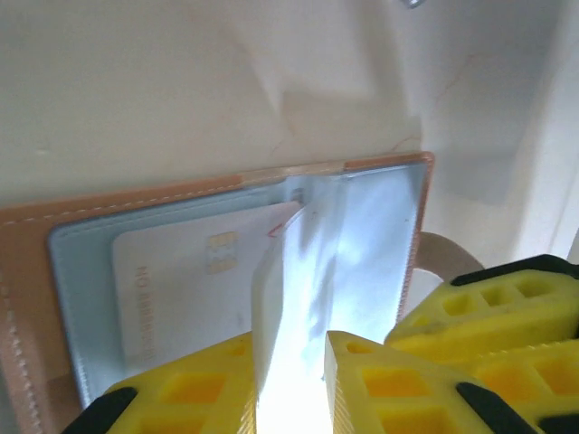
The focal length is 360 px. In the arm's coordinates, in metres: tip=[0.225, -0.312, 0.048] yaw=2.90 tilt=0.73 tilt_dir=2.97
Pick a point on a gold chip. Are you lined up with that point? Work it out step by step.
Gold chip: at (221, 253)
Spot straight below the gripper: (246, 309)
Gap right in the picture ≈ -0.005 m
Gap up in the picture ≈ 0.021 m
Picture right, in the arm's axes = (cos(yaw), sin(yaw)) = (cos(2.90), sin(2.90)) = (-0.971, 0.239)
Picture up, in the arm's axes = (-sin(yaw), cos(yaw)) = (-0.239, -0.971)
Move = gap right × picture right + gap up × picture up = -0.005 × (-0.971, 0.239) + 0.021 × (-0.239, -0.971) = (0.000, -0.022) m
New position = tip + move = (0.225, -0.312) + (0.000, -0.022) = (0.225, -0.334) m
Length of the move = √(0.000² + (-0.022)²) = 0.022 m
Lined up (within 0.02 m)? 0.022 ≥ 0.02, so no
